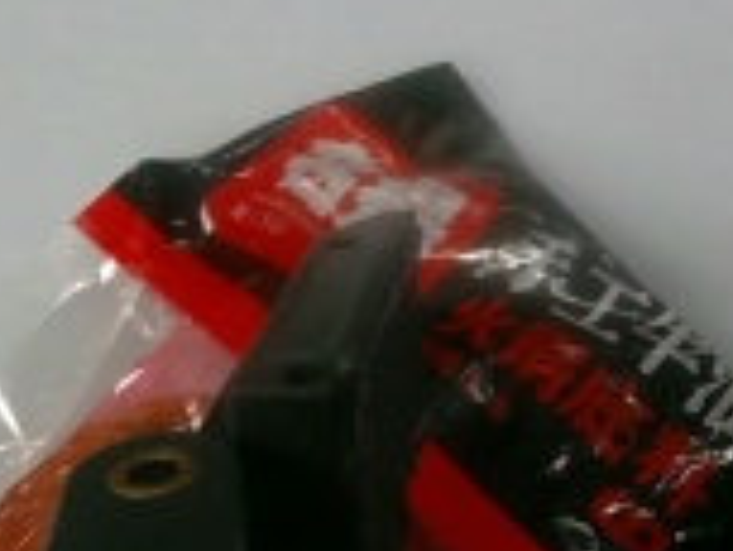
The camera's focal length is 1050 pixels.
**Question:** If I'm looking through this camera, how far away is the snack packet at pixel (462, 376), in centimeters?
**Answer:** 13.9 centimeters.

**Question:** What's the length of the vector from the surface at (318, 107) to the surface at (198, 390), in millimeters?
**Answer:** 53 millimeters.

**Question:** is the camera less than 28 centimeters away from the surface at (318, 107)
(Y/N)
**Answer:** Y.

